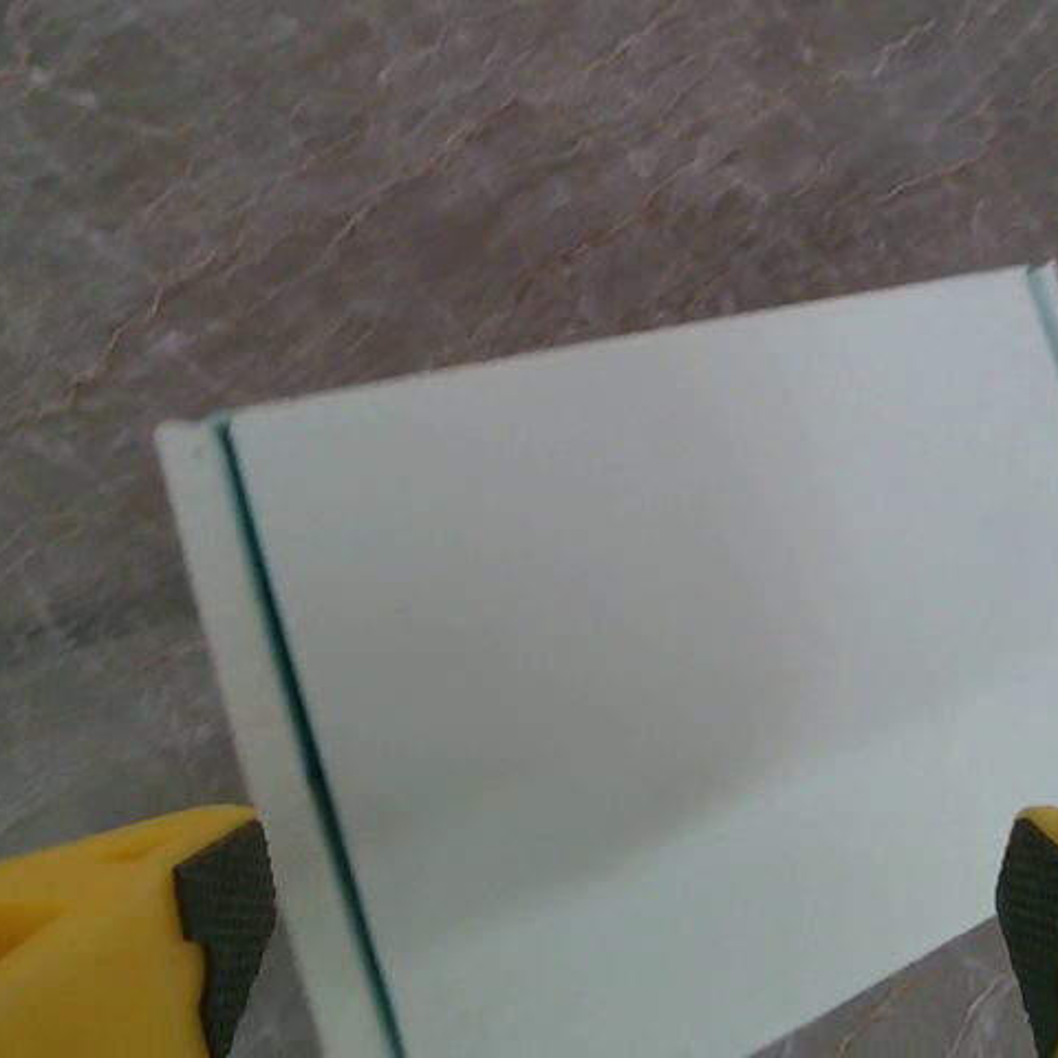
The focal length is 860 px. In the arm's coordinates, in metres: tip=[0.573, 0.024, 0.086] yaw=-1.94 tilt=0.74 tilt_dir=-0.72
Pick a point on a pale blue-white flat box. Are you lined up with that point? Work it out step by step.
Pale blue-white flat box: at (691, 664)
Spot straight below the gripper: (586, 824)
Offset right in the picture: about 0.015 m
Offset up in the picture: about 0.021 m
Picture right, in the arm's axes = (cos(yaw), sin(yaw)) = (cos(-1.94), sin(-1.94)) = (-0.361, -0.933)
Picture up, in the arm's axes = (-sin(yaw), cos(yaw)) = (0.933, -0.361)
Move = offset right * picture right + offset up * picture up = 0.015 * (-0.361, -0.933) + 0.021 * (0.933, -0.361) = (0.014, -0.022) m
Goal = tip + move = (0.573, 0.024) + (0.014, -0.022) = (0.587, 0.002) m
Length of the move = sqrt(0.014^2 + (-0.022)^2) = 0.026 m
Lined up (within 0.02 m)? 0.026 >= 0.02, so no
